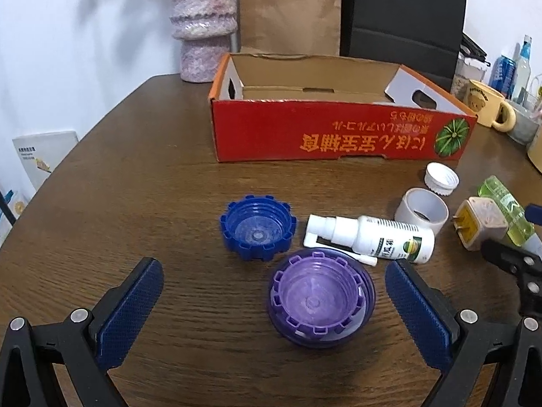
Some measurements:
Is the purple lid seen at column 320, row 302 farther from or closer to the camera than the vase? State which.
closer

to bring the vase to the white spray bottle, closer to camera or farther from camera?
closer

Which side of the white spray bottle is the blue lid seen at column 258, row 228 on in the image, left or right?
left

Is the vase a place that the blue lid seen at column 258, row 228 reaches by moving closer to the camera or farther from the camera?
farther

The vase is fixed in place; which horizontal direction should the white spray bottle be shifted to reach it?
left

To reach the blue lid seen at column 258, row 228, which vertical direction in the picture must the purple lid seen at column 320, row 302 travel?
up

